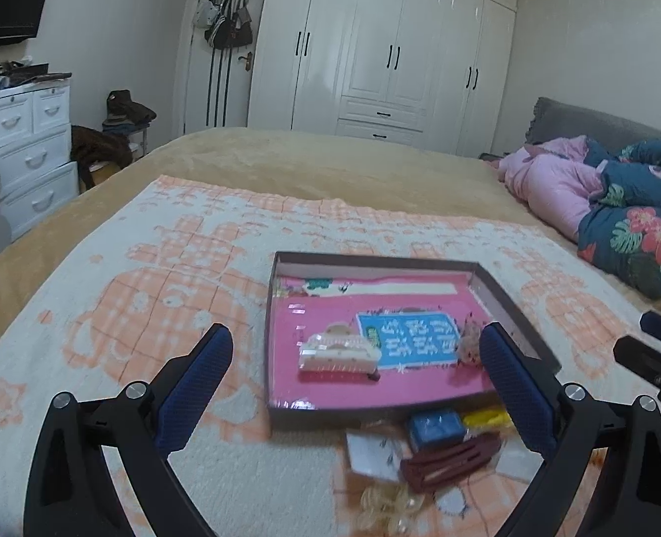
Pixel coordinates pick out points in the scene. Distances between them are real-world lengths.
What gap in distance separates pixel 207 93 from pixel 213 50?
479 mm

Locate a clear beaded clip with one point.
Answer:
(390, 506)

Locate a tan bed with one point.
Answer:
[305,162]

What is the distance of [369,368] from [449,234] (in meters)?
0.408

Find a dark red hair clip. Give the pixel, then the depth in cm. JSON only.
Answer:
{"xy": [451, 466], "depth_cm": 18.5}

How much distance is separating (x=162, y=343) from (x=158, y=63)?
9.847 feet

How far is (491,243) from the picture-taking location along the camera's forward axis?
1.914 ft

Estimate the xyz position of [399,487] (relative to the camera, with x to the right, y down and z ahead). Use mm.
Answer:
(41, 143, 157)

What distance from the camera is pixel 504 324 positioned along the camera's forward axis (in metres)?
0.351

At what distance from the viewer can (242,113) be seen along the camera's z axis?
2.724 meters

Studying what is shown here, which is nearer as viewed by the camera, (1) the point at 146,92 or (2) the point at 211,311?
(2) the point at 211,311

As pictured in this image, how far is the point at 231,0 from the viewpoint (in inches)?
79.81

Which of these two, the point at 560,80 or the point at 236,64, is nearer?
the point at 560,80

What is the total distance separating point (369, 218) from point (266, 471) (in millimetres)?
490

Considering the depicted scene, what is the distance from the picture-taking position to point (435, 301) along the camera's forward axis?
39.2cm

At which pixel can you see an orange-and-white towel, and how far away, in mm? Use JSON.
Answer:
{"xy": [107, 325], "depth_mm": 265}

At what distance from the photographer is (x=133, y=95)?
72.74 inches

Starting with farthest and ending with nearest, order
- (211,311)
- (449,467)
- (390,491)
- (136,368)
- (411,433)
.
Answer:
(211,311), (136,368), (411,433), (449,467), (390,491)

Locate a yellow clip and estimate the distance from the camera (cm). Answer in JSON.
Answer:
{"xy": [488, 420], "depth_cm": 23.2}

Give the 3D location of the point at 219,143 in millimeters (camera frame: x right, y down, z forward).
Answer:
(-453, -488, 1088)

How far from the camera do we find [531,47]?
1732mm

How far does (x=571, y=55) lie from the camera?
1.320m
